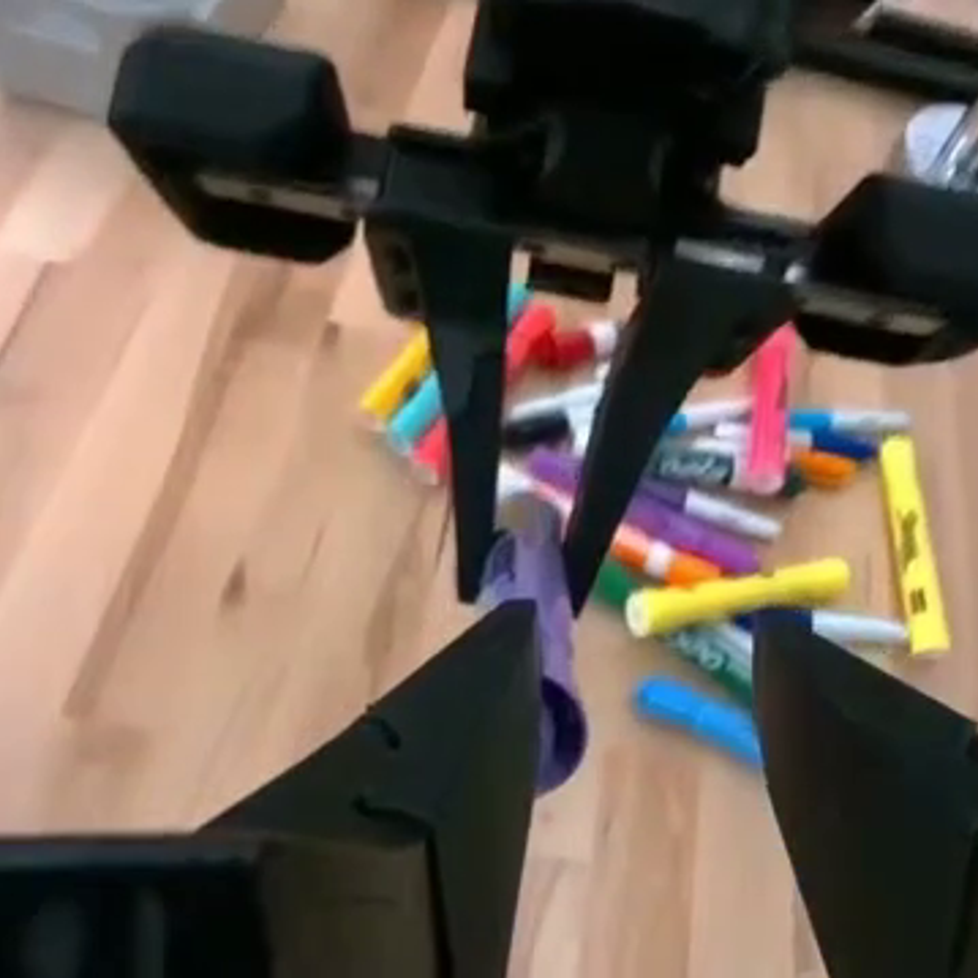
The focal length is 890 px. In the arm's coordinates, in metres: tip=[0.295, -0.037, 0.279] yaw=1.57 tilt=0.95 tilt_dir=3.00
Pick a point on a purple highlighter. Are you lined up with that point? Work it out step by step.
Purple highlighter: at (551, 464)
Where the gripper would land, going straight down: (449, 944)
Gap right in the picture: about 0.031 m
Gap up in the picture: about 0.206 m
Picture right, in the arm's axes = (cos(yaw), sin(yaw)) = (cos(1.57), sin(1.57)) = (0.001, 1.000)
Picture up, in the arm's axes = (-sin(yaw), cos(yaw)) = (-1.000, 0.001)
Move = gap right * picture right + gap up * picture up = 0.031 * (0.001, 1.000) + 0.206 * (-1.000, 0.001) = (-0.206, 0.031) m
Goal = tip + move = (0.295, -0.037) + (-0.206, 0.031) = (0.089, -0.006) m
Distance to move = sqrt((-0.206)^2 + 0.031^2) = 0.208 m
Lined up (within 0.02 m)? 0.208 >= 0.02, so no
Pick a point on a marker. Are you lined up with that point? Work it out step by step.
Marker: at (807, 584)
Where the gripper would land, going straight down: (449, 944)
Gap right in the picture: about 0.153 m
Gap up in the picture: about 0.152 m
Picture right, in the arm's axes = (cos(yaw), sin(yaw)) = (cos(1.57), sin(1.57)) = (0.001, 1.000)
Picture up, in the arm's axes = (-sin(yaw), cos(yaw)) = (-1.000, 0.001)
Move = gap right * picture right + gap up * picture up = 0.153 * (0.001, 1.000) + 0.152 * (-1.000, 0.001) = (-0.152, 0.153) m
Goal = tip + move = (0.295, -0.037) + (-0.152, 0.153) = (0.143, 0.116) m
Distance to move = sqrt((-0.152)^2 + 0.153^2) = 0.216 m
Lined up (within 0.02 m)? 0.216 >= 0.02, so no
